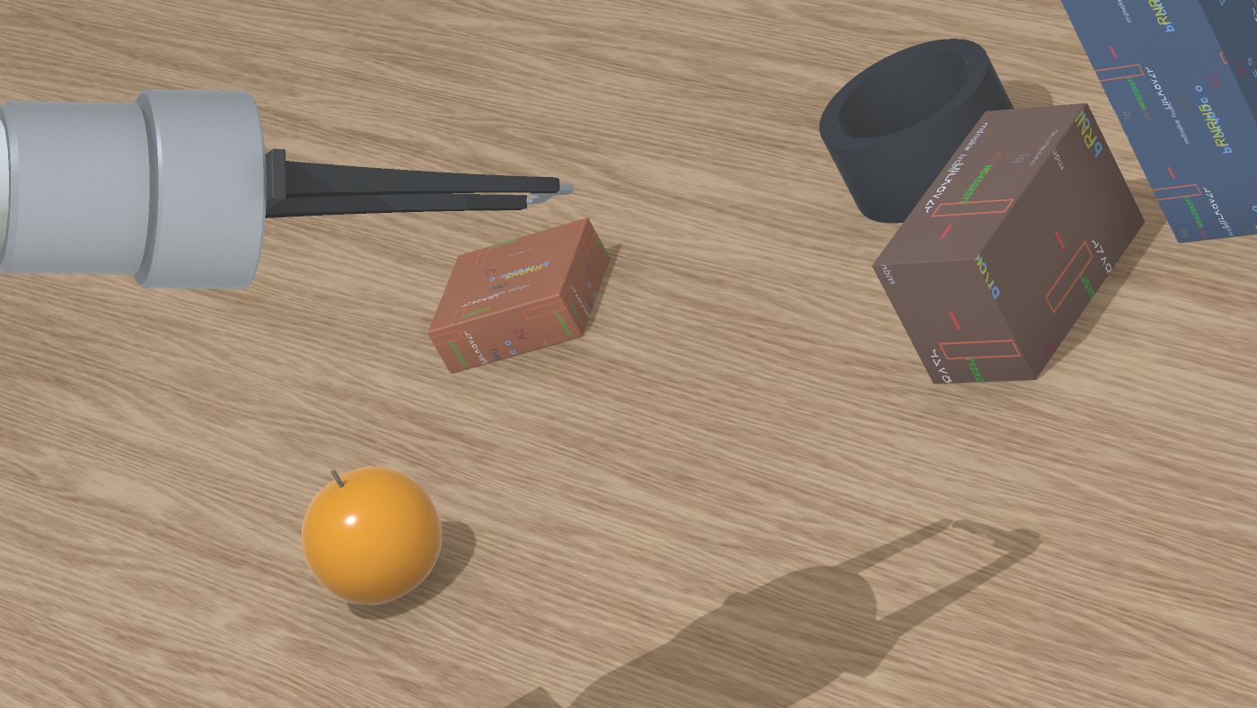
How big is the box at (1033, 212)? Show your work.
Actual size ≈ 14.7 cm
Edges: (923, 363), (1098, 125)
Size in pixels = √((1098 − 923)² + (363 − 125)²) = 295 px
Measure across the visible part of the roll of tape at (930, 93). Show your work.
Actual size ≈ 10.2 cm
Edges: (845, 183), (978, 45)
Size in pixels = √((978 − 845)² + (183 − 45)²) = 192 px
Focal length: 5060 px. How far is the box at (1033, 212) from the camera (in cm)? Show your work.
Depth = focal length × actual size ÷ size in pixels = 5060 × 14.7 ÷ 295 = 252.1 cm
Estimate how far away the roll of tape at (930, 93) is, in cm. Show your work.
Depth = focal length × actual size ÷ size in pixels = 5060 × 10.2 ÷ 192 = 268.8 cm
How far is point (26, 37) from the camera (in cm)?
339.2
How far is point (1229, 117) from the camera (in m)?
2.431
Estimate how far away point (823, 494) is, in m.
2.459
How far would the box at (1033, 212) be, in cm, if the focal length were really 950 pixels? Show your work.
Depth = focal length × actual size ÷ size in pixels = 950 × 14.7 ÷ 295 = 47.3 cm
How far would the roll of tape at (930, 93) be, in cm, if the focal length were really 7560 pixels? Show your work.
Depth = focal length × actual size ÷ size in pixels = 7560 × 10.2 ÷ 192 = 401.6 cm
